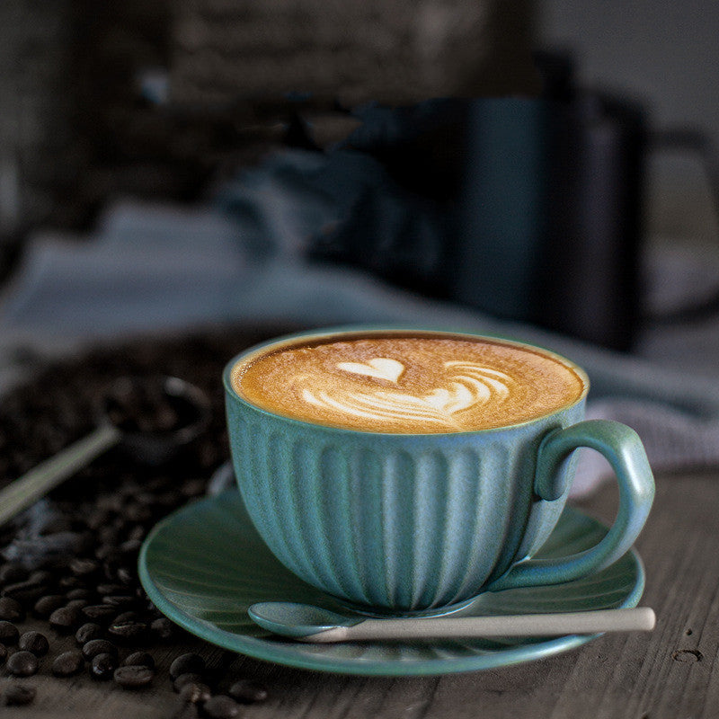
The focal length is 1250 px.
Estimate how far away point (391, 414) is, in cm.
38.6
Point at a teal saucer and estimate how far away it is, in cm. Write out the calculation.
Location: (247, 572)
Edges: (143, 580), (635, 605)
Size in the image = √((635 - 143)² + (605 - 580)²) = 493 px
True size ≈ 15.6 cm
Depth = focal length × true size / size in the image = 1250 × 15.6 / 493 = 39.6 cm
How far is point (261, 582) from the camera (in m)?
0.41
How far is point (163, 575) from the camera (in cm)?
39.9
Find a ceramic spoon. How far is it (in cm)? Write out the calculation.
Location: (438, 626)
Edges: (251, 616), (653, 623)
Size in the image = √((653 - 251)² + (623 - 616)²) = 402 px
True size ≈ 11.7 cm
Depth = focal length × true size / size in the image = 1250 × 11.7 / 402 = 36.4 cm
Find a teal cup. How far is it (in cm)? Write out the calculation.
Location: (425, 497)
Edges: (238, 483), (648, 511)
Size in the image = √((648 - 238)² + (511 - 483)²) = 411 px
True size ≈ 12.3 cm
Depth = focal length × true size / size in the image = 1250 × 12.3 / 411 = 37.4 cm
